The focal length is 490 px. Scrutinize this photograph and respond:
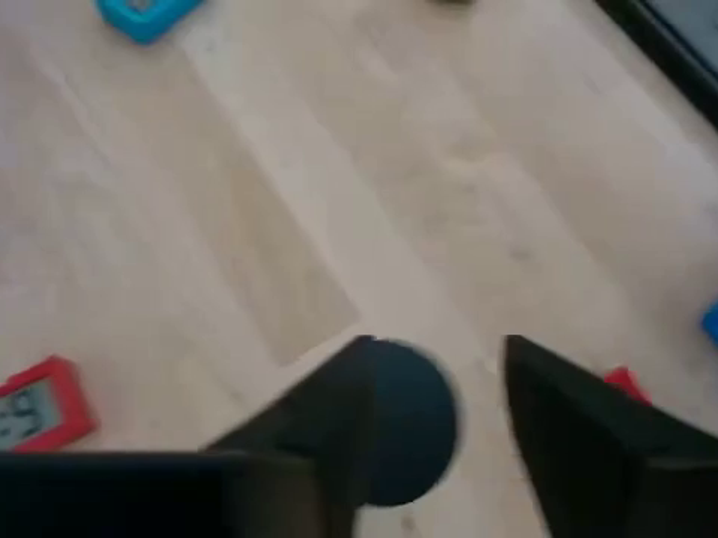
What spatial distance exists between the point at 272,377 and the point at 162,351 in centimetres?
5.3

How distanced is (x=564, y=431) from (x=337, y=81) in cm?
27.9

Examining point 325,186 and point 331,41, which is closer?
point 325,186

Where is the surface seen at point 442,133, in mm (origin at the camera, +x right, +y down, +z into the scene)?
(53, -85, 303)

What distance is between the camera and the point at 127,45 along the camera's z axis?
0.978 feet

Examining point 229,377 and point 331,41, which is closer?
point 229,377

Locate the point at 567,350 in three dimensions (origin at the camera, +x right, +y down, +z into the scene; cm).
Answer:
(11.4, 4.4, 25.7)

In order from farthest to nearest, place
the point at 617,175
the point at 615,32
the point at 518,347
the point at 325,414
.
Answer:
the point at 615,32, the point at 617,175, the point at 518,347, the point at 325,414

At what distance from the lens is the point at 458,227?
27.8 centimetres

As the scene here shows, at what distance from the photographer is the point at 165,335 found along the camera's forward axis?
0.235 metres

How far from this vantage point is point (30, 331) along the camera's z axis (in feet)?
0.752

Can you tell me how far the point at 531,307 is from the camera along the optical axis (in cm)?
26.5

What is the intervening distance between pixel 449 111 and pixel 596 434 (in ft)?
0.910

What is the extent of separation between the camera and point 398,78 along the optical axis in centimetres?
31.6

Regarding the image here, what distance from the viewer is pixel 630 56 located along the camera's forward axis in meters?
0.354

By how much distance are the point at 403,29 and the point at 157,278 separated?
23.2 cm

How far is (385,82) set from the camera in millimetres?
313

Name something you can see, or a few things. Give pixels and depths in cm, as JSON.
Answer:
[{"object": "black disc", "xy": [412, 419], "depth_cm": 13.2}]
